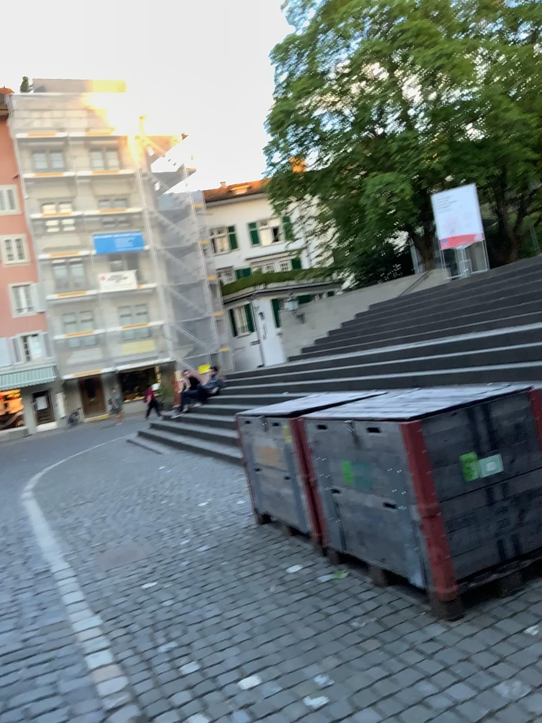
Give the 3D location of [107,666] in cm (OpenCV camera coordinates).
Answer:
(-80, 154, 296)

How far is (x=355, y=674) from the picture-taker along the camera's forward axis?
2447 mm

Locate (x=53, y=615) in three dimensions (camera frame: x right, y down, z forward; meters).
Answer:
(-1.35, 1.64, 3.75)

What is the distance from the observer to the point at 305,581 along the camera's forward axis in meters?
3.55

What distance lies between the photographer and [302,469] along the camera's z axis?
13.3ft

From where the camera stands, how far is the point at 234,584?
3.72 metres

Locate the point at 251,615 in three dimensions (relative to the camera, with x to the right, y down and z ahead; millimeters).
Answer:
(-99, 1404, 3213)

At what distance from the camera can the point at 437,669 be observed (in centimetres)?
237

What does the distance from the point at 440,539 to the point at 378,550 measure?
623 mm

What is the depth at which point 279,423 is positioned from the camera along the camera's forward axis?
4.36 metres

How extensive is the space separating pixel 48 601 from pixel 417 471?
8.95ft

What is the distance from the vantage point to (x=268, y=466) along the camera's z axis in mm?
4637

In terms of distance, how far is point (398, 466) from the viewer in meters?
2.97

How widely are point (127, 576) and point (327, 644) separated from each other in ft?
6.61

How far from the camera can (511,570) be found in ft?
9.69
